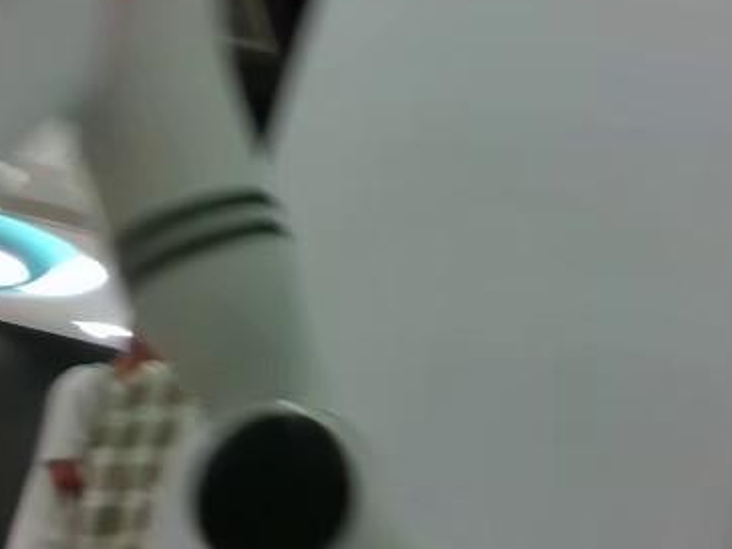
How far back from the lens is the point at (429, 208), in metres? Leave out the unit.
0.857
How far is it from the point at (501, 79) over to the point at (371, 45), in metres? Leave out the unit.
0.101
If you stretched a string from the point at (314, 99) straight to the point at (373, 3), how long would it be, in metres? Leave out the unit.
0.091
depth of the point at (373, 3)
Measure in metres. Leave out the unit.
0.924
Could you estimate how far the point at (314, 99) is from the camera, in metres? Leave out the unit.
0.897
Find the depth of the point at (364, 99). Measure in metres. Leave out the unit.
0.895
